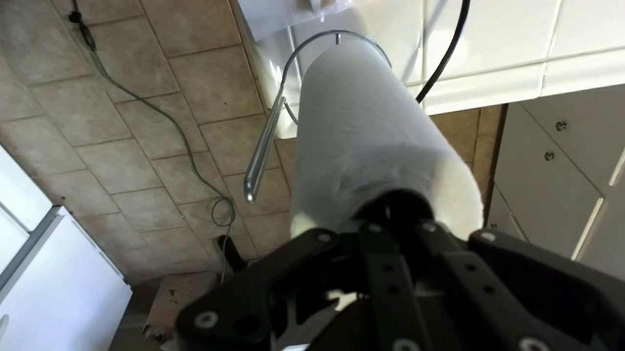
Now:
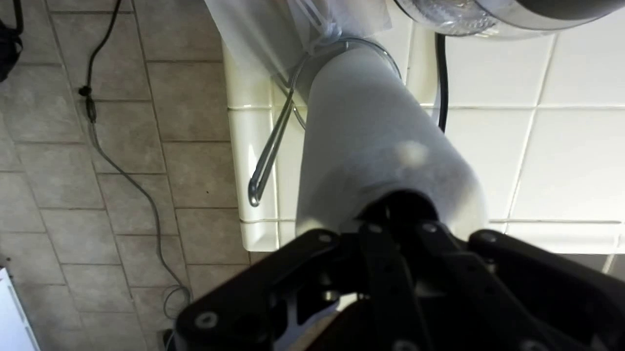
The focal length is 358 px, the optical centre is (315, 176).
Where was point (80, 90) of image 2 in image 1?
[70, 17]
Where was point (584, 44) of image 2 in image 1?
out of view
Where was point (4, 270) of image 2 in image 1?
[63, 208]
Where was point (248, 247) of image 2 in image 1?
[281, 135]
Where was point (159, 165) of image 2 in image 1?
[171, 83]
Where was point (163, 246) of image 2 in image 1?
[197, 164]
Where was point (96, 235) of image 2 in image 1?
[133, 163]
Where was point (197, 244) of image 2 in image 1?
[228, 156]
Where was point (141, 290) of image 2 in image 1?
[188, 206]
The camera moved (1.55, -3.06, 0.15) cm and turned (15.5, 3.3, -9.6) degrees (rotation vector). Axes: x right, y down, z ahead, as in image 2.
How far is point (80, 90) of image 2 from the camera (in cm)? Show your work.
Same point in image 1: (70, 17)
Lens distortion: small
Without the rotation = (70, 17) rotated by (-15.5, -3.3, 9.6) degrees = (84, 82)
Parallax in y = 82 - 90 = -8 px, too small to triangulate
Estimated depth ≈ 136.1 cm
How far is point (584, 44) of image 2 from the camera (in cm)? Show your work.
Same point in image 1: out of view, so can't triangulate
Estimated depth ≈ 38.2 cm
